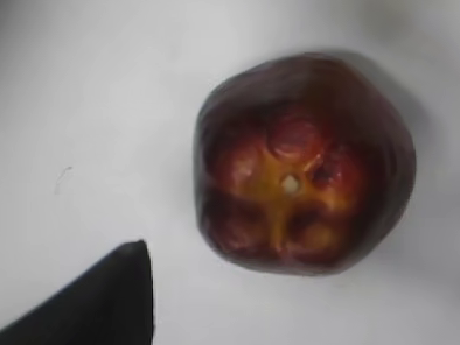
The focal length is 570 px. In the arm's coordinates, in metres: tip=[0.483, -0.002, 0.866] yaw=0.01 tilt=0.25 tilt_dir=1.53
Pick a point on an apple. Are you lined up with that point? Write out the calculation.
Apple: pixel (301, 161)
Spot straight below the gripper: (310, 249)
Error right in the picture ≈ -0.003 m
Error up in the picture ≈ 0.021 m
Picture right, in the arm's axes = (cos(yaw), sin(yaw)) = (cos(0.01), sin(0.01)) = (1.000, 0.010)
Picture up, in the arm's axes = (-sin(yaw), cos(yaw)) = (-0.010, 1.000)
Move = error right × picture right + error up × picture up = -0.003 × (1.000, 0.010) + 0.021 × (-0.010, 1.000) = (-0.003, 0.021) m
New position = tip + move = (0.483, -0.002) + (-0.003, 0.021) = (0.480, 0.019) m
Length of the move = √((-0.003)² + 0.021²) = 0.021 m
Lined up (within 0.02 m)? 0.021 ≥ 0.02, so no
